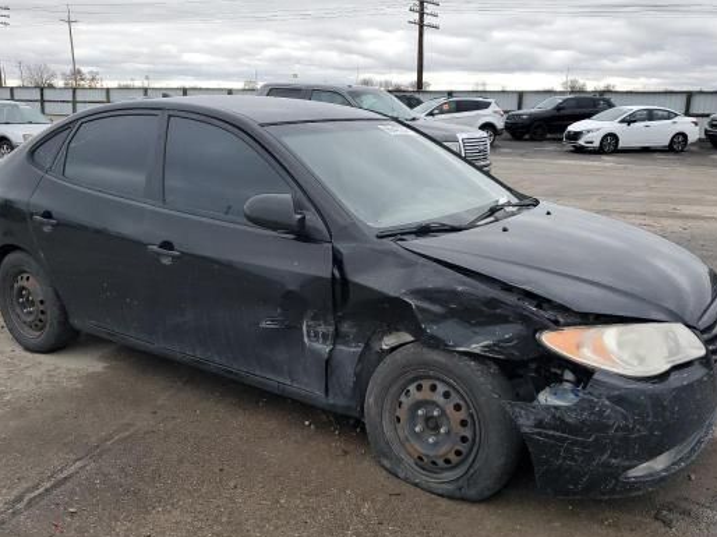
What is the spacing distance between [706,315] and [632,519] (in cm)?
89

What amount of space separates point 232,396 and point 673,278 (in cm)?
236

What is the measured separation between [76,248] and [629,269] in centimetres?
296

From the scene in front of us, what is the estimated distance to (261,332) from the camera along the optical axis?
347 centimetres

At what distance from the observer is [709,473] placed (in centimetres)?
325

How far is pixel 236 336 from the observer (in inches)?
141

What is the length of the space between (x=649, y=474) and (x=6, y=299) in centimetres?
400

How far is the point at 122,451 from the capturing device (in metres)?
3.51

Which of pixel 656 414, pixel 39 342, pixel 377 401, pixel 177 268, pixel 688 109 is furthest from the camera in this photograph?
pixel 688 109

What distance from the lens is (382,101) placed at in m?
14.0

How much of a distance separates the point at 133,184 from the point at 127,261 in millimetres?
420

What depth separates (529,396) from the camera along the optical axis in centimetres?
273

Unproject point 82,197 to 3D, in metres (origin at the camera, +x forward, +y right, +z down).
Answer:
(4.20, -1.55, -0.40)

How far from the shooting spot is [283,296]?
3.34m

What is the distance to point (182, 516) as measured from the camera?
2964mm

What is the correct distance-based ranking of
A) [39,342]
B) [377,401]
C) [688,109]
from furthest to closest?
[688,109] → [39,342] → [377,401]

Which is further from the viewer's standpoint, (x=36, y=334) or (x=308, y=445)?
(x=36, y=334)

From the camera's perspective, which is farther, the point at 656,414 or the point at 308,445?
the point at 308,445

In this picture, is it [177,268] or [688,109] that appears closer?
[177,268]

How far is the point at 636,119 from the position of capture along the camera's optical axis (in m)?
23.3

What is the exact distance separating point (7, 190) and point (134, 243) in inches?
51.3

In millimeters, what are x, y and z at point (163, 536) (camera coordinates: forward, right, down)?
(2833, -750, 1033)

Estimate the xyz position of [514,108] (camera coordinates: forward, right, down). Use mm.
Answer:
(34772, 7350, -7569)
